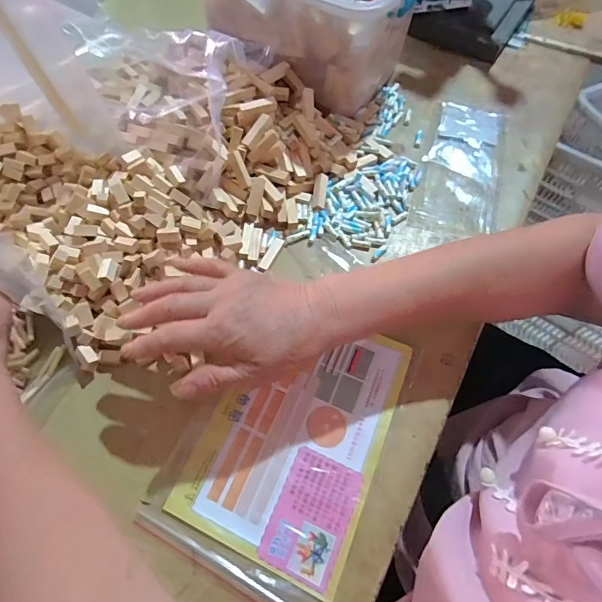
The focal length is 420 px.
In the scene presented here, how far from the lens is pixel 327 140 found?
483 millimetres

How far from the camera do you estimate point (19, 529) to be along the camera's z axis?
0.234m

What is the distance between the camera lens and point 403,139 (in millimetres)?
519

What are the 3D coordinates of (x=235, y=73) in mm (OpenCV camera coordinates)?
(-76, -263, 466)

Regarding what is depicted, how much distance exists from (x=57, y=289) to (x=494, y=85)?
0.584 metres

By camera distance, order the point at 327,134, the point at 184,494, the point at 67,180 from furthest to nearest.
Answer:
the point at 327,134 > the point at 67,180 > the point at 184,494

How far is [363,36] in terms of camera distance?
1.385 ft

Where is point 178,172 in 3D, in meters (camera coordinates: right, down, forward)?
(-0.127, -0.133, 0.421)

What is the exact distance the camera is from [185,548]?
32.7 centimetres

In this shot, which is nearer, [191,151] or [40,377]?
[40,377]

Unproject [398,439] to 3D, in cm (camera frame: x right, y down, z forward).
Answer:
(8.0, 11.3, 36.8)

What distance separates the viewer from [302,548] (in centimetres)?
33.2

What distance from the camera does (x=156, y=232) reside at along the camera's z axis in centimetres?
39.5

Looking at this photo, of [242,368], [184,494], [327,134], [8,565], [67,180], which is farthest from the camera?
[327,134]

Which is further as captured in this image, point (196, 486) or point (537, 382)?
point (537, 382)

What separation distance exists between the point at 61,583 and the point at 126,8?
0.792 meters

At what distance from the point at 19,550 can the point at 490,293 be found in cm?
33.9

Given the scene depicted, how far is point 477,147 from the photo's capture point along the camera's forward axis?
51.8cm

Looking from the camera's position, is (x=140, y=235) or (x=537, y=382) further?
(x=537, y=382)

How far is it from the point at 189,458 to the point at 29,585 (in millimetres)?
149

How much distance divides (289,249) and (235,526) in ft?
0.837

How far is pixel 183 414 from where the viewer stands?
1.217 feet

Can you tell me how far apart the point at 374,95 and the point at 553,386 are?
0.407 metres
